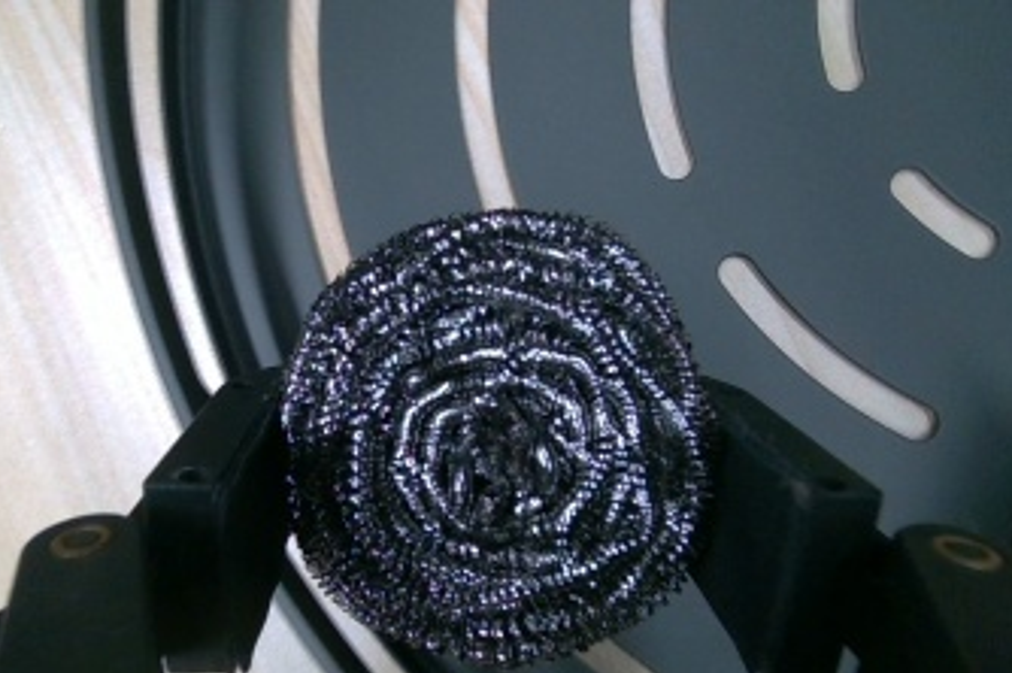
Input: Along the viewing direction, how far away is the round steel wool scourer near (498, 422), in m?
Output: Around 0.065 metres.
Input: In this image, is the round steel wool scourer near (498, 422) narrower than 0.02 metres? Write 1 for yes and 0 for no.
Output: 0
